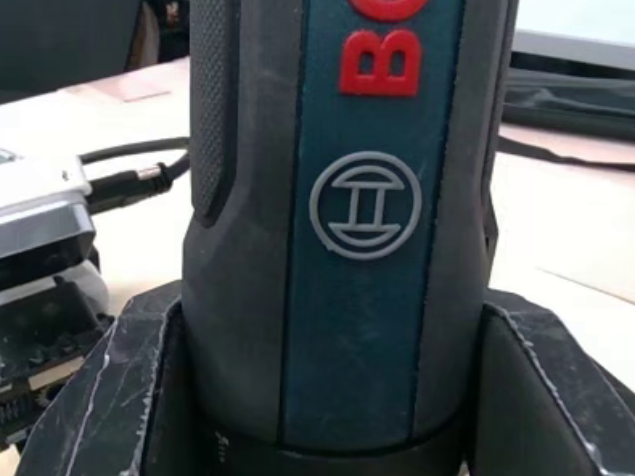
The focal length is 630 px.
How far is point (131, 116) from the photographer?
64.8cm

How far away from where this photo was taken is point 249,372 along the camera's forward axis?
7.2 cm

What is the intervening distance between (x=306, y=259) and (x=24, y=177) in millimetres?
152

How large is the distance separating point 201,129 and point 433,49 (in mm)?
25

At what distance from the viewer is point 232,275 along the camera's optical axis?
0.07 metres

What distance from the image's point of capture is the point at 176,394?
7.0cm

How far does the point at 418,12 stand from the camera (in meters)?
0.06

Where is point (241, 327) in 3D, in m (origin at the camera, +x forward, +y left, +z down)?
(0.071, 0.008, 0.010)

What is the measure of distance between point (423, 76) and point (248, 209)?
22mm

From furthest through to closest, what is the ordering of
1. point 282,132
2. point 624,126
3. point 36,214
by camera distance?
point 624,126
point 36,214
point 282,132

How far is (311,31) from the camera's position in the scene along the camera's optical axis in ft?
0.20

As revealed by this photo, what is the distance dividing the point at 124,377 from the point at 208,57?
1.37 inches

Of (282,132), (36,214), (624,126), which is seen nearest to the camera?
(282,132)

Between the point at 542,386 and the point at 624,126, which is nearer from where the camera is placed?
the point at 542,386

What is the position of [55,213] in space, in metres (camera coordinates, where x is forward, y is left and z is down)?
(0.183, 0.077, -0.007)

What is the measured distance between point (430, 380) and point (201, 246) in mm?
30

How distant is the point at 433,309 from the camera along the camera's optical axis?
7.1 centimetres

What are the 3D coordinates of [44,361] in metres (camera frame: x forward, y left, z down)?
(0.176, 0.078, 0.035)

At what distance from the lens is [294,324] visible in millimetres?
69

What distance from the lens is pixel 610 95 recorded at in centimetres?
59.4

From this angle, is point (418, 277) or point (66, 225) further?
point (66, 225)

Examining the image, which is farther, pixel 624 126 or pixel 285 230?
pixel 624 126
